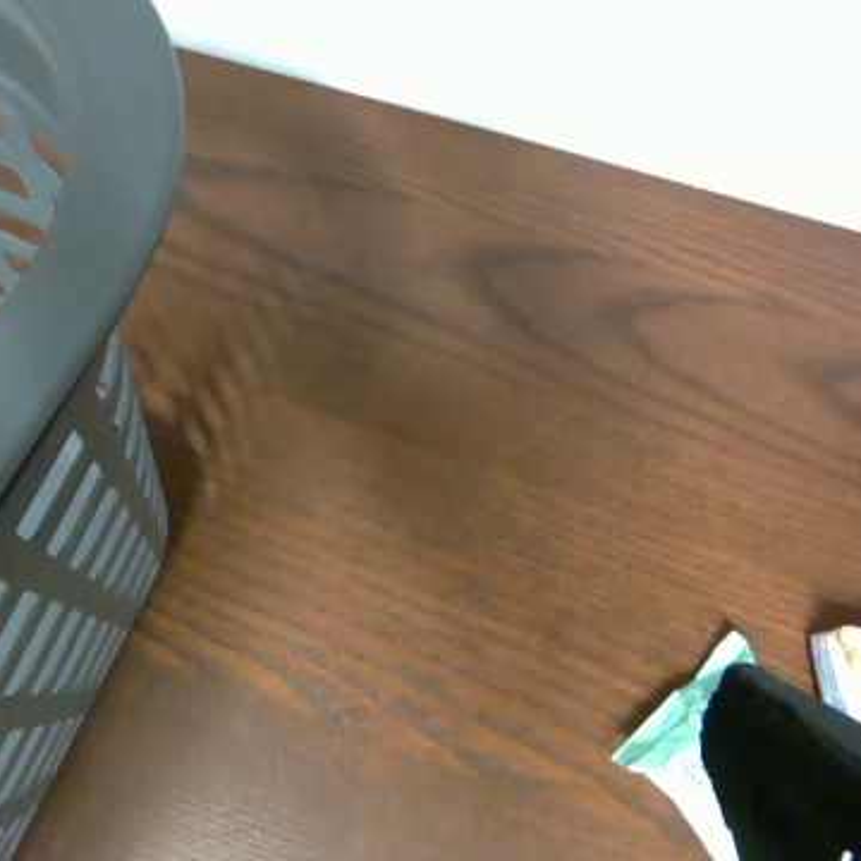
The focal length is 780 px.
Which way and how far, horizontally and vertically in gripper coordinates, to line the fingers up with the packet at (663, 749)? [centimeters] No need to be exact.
Right 15 cm, down 21 cm.
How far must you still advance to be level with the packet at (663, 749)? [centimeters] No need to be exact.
18 cm.
